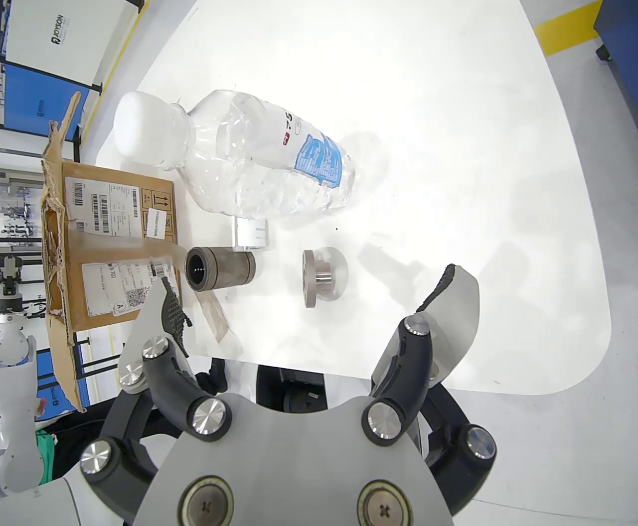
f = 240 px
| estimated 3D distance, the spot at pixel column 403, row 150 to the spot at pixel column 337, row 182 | 6.4 cm |
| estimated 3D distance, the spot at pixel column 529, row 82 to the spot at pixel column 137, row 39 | 342.1 cm |
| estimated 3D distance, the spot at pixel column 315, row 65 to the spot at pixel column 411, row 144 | 14.2 cm |
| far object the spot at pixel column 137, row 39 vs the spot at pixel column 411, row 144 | The spot at pixel column 137, row 39 |
